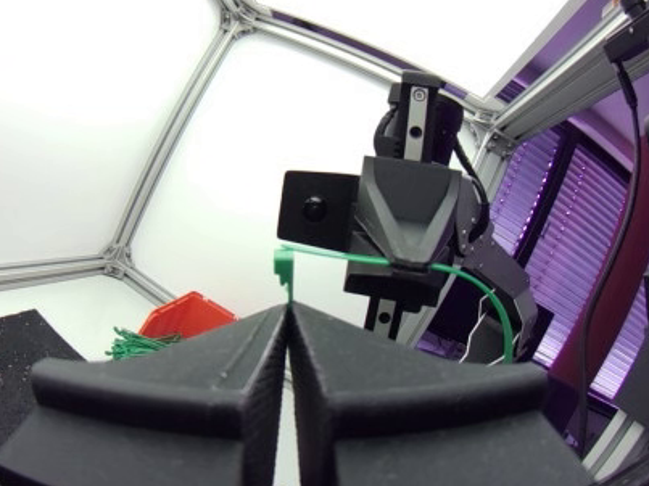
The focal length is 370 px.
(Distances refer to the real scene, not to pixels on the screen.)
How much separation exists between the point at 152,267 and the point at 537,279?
262.8cm

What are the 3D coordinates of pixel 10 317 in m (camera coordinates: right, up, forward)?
(-0.520, -0.142, 0.437)

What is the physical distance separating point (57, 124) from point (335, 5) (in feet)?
1.94

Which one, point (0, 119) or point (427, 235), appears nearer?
point (427, 235)

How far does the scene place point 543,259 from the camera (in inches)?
96.50

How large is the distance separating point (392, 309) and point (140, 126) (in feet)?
2.56

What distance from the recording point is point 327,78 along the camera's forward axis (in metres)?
0.82

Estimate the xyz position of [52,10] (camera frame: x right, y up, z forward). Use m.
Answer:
(-0.409, 0.351, 0.354)

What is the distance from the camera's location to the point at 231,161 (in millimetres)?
852

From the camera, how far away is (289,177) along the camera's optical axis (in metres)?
0.21

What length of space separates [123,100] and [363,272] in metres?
0.71

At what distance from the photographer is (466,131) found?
2.617 ft

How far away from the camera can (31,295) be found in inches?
21.53

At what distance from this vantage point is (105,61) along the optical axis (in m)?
0.53

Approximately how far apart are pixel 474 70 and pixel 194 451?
0.76m

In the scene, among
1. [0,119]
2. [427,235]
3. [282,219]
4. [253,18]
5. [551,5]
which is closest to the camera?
[427,235]

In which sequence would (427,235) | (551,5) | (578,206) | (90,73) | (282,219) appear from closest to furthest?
1. (427,235)
2. (282,219)
3. (551,5)
4. (90,73)
5. (578,206)

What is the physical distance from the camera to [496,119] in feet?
2.32

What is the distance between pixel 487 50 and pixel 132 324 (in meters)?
0.90

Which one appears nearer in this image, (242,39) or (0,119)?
(0,119)

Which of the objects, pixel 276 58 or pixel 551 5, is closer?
pixel 551 5

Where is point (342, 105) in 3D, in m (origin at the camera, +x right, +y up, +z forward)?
(0.046, 0.325, 0.823)

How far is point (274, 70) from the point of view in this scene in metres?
0.83
